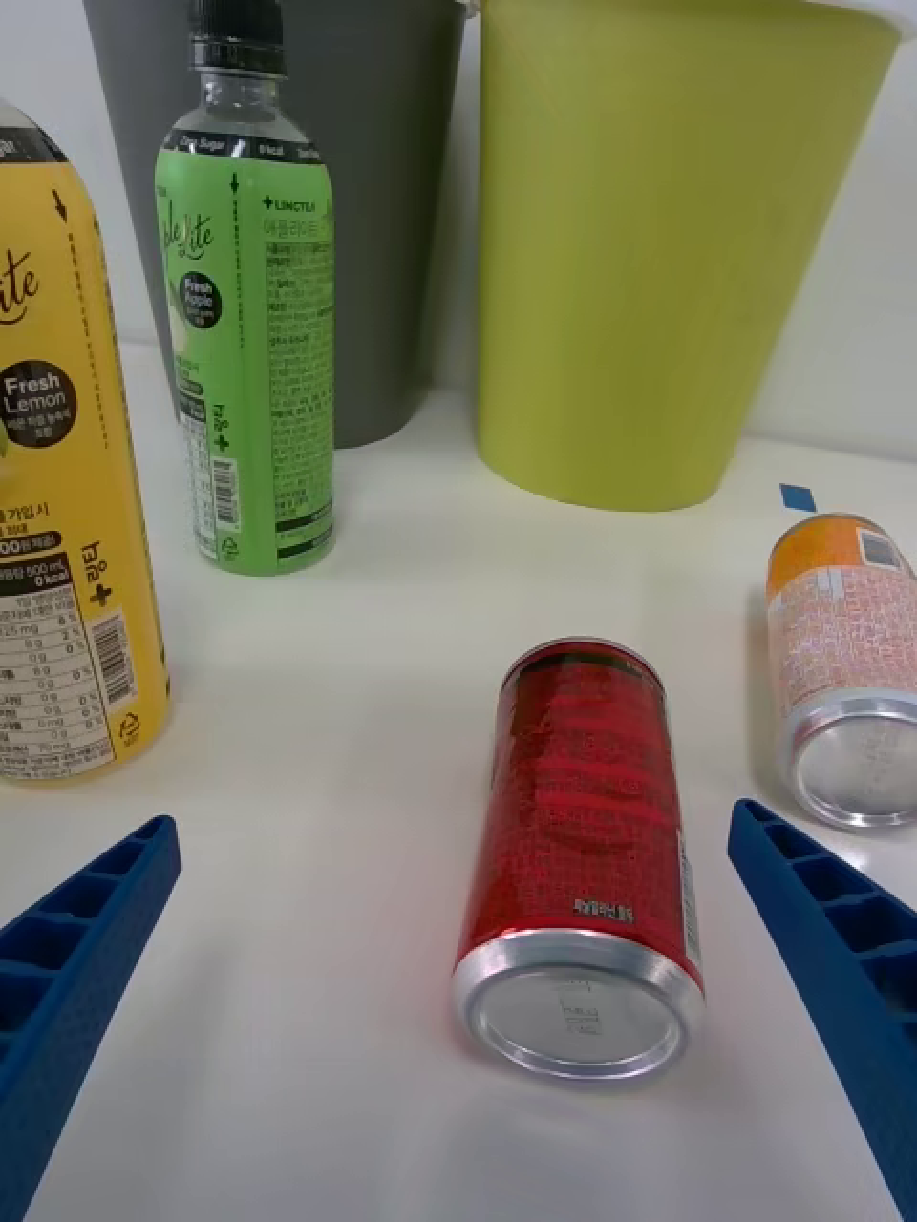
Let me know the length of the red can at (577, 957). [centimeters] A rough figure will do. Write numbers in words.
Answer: eleven centimetres
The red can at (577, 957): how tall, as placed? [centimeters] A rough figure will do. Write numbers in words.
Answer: five centimetres
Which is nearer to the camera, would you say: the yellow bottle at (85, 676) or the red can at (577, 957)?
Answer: the red can
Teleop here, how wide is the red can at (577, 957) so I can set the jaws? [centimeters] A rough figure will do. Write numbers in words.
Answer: five centimetres
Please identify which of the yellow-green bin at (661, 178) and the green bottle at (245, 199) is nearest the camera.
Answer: the green bottle
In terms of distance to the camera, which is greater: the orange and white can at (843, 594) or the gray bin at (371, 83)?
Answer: the gray bin
